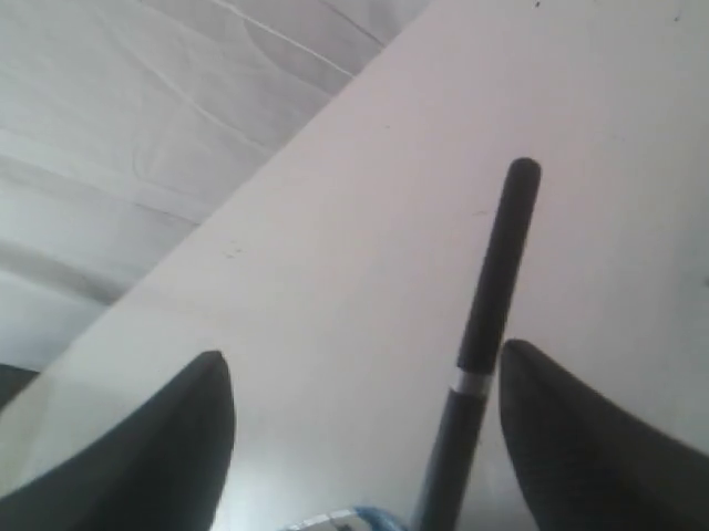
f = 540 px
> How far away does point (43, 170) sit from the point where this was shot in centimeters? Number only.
71.6
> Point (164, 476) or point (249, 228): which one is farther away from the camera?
point (249, 228)
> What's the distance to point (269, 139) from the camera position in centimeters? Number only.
60.7
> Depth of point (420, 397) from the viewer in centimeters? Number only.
20.6
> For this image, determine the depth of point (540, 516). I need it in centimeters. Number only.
10.0
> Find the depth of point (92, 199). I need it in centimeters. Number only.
76.5
